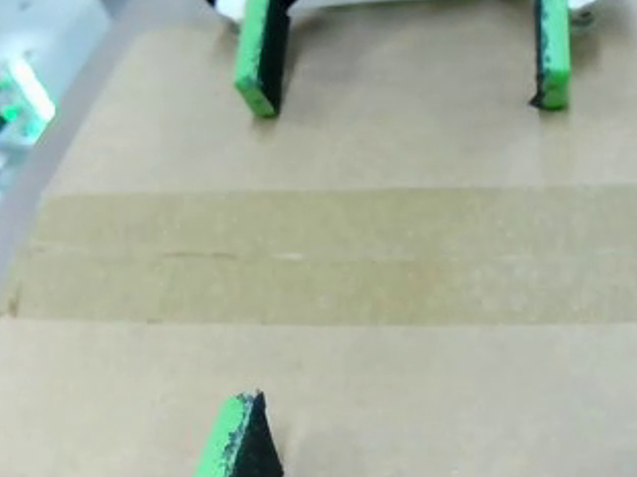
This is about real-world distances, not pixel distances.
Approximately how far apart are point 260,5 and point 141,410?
12.8 centimetres

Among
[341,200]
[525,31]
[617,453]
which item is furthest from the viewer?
[525,31]

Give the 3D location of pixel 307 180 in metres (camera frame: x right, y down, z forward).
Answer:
(-0.003, -0.017, 0.217)

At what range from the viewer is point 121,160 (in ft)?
0.793

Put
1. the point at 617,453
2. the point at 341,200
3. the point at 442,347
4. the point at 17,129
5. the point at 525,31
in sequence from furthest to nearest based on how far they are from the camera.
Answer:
the point at 17,129 → the point at 525,31 → the point at 341,200 → the point at 442,347 → the point at 617,453

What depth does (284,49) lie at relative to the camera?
243 mm

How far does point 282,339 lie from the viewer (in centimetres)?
18.0

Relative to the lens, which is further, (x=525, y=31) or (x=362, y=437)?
(x=525, y=31)

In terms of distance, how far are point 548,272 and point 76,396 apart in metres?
0.123

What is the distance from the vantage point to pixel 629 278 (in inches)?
6.64

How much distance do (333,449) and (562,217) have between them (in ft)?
0.276

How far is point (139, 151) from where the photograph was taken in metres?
0.243

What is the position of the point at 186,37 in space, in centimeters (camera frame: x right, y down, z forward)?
(-5.3, -7.8, 28.5)

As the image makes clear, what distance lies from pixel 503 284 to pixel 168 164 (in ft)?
0.379

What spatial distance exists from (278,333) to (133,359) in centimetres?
3.9

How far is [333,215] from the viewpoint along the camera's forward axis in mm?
205

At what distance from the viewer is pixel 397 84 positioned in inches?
9.33

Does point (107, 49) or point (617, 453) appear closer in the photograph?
point (617, 453)

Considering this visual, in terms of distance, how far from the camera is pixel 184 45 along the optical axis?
0.282 m

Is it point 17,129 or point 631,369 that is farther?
point 17,129

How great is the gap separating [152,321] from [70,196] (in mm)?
66

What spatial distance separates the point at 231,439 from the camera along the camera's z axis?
123mm

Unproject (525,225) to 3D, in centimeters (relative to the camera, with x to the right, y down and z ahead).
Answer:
(5.3, -0.3, 18.7)
